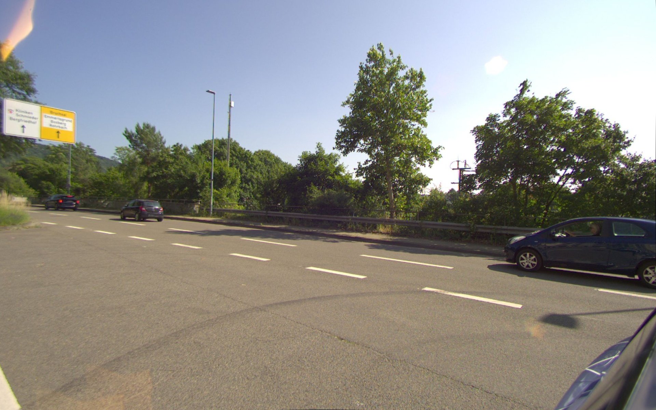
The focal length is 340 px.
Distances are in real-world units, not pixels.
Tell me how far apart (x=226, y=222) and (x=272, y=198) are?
13.2ft

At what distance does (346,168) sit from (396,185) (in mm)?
4010

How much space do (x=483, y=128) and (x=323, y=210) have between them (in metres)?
9.94

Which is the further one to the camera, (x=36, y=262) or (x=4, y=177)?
(x=4, y=177)

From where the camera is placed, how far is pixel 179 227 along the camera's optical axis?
18928 millimetres

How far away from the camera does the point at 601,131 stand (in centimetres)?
1449

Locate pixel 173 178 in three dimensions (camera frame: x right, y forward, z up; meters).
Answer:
(-14.47, 32.58, 2.11)

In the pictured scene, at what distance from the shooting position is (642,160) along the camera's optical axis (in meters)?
12.8

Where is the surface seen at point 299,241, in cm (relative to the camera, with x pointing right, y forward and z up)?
(-102, 1430, -163)

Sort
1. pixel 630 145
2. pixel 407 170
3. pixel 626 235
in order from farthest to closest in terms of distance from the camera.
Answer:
1. pixel 407 170
2. pixel 630 145
3. pixel 626 235

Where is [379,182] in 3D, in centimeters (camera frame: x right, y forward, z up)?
(372, 2244, 118)

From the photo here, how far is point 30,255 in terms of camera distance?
26.3ft

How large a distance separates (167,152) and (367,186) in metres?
22.4

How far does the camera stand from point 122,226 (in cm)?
1787

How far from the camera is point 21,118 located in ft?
73.5

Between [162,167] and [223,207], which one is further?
[162,167]

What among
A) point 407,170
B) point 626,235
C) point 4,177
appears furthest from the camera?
point 4,177

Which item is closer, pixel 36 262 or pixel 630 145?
pixel 36 262

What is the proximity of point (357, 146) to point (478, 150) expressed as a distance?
685cm

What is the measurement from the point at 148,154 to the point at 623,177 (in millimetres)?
40195

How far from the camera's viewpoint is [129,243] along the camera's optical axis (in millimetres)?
11100

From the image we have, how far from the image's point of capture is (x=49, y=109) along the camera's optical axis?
934 inches

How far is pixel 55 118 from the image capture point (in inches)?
947
